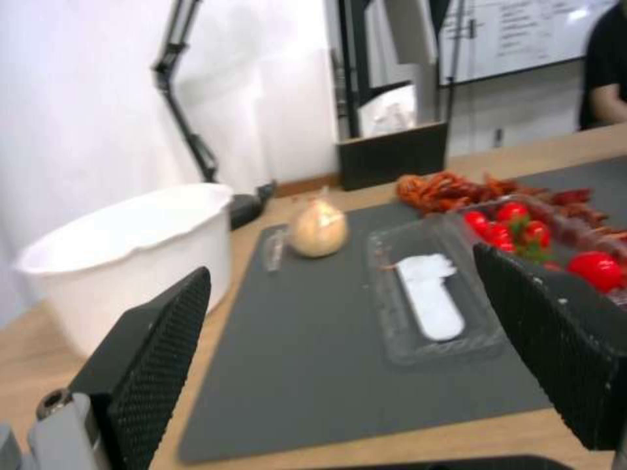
How do the spot at pixel x=32, y=103 and the spot at pixel x=589, y=329 compare, which is closer to the camera? Tell me briefly. Answer: The spot at pixel x=589, y=329, by the look of it.
What depth would a depth sensor at the camera report for the spot at pixel x=276, y=296? Tell me briefly. Answer: That's 378 millimeters.
hey which is further back, the spot at pixel x=405, y=22 or the spot at pixel x=22, y=67
Tell me briefly. Answer: I'd go with the spot at pixel x=405, y=22.
